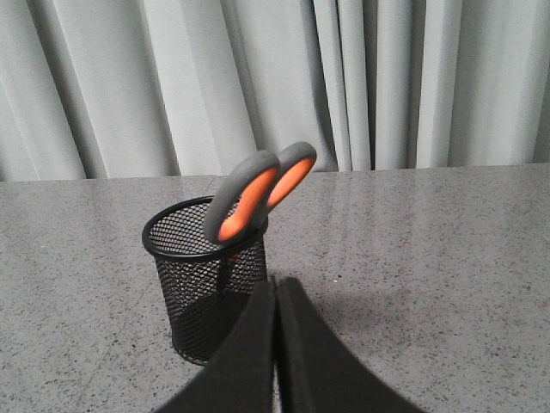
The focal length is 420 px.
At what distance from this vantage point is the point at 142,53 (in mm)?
607

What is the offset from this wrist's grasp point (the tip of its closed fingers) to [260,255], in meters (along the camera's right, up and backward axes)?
(-0.013, -0.009, -0.179)

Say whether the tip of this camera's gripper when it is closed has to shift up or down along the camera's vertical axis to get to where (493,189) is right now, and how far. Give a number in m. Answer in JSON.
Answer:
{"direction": "up", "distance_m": 0.041}

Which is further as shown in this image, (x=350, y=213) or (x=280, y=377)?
(x=350, y=213)

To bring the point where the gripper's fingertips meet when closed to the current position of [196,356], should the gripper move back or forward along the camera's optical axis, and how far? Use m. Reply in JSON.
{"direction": "forward", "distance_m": 0.186}

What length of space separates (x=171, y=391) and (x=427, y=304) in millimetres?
207

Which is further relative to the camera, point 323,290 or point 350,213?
point 350,213

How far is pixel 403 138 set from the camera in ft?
2.017

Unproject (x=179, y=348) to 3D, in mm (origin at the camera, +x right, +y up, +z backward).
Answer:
(-73, -111, -312)

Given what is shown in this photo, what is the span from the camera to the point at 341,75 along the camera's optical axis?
1.891 feet

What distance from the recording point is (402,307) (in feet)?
1.123

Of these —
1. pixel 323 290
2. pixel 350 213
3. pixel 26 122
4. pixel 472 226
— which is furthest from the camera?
pixel 26 122

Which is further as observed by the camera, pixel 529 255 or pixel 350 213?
pixel 350 213

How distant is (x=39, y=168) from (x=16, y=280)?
0.993ft

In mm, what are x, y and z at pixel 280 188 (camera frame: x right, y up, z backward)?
(1, 6, -260)

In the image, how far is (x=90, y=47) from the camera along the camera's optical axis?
22.73 inches

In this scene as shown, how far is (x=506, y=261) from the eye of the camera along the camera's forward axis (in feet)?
1.271

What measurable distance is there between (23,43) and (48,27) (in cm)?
4.0

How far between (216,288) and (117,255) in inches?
8.66

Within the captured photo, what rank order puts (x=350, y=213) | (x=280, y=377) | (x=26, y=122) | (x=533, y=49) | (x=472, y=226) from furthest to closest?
(x=26, y=122) → (x=533, y=49) → (x=350, y=213) → (x=472, y=226) → (x=280, y=377)

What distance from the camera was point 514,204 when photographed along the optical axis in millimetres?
481

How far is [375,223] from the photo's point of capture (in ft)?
1.537

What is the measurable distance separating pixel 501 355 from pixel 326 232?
209 mm

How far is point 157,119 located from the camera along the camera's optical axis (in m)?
0.643

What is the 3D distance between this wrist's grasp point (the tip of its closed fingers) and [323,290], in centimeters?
26.1

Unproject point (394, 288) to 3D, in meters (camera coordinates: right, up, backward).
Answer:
(0.100, -0.079, -0.365)

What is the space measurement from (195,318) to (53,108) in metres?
0.494
